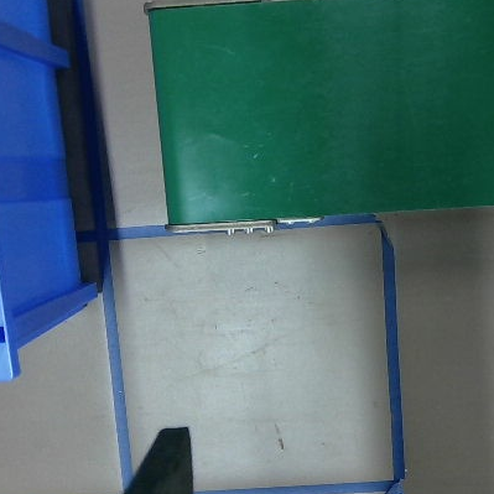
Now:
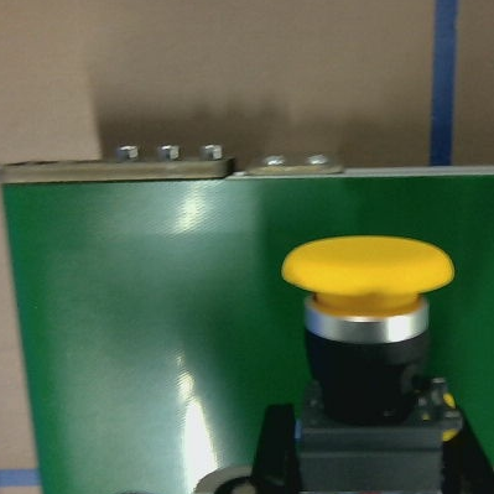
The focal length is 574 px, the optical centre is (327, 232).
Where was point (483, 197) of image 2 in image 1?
[387, 7]
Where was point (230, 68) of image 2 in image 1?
out of view
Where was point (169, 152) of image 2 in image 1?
out of view
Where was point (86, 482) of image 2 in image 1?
[188, 174]
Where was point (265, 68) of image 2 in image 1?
out of view
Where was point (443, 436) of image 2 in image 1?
on the gripper
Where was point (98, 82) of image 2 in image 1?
out of view
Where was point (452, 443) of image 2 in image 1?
on the gripper
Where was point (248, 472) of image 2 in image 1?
on the gripper
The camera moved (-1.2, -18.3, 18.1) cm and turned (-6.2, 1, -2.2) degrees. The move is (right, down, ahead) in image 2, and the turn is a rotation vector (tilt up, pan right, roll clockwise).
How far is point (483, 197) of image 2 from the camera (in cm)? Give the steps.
Same point in image 1: (387, 7)
Lens distortion: small
With the camera's turn undone = (387, 7) rotated by (6.2, -1, 2.2) degrees = (390, -65)
Shift in y = -65 - 197 = -262 px
Pixels from centre = -65 - 232 = -297 px
Depth = (focal length * move down - pixels from centre * move ahead) / shift = (574 * (-18.3) - (-297) * 18.1) / (-262) = (-10504.2 - (-5375.7)) / (-262) = -5128.5 / (-262) = 19.6 cm
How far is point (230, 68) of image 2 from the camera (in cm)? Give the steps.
Same point in image 1: out of view, so can't triangulate
Estimated depth ≈ 25.2 cm
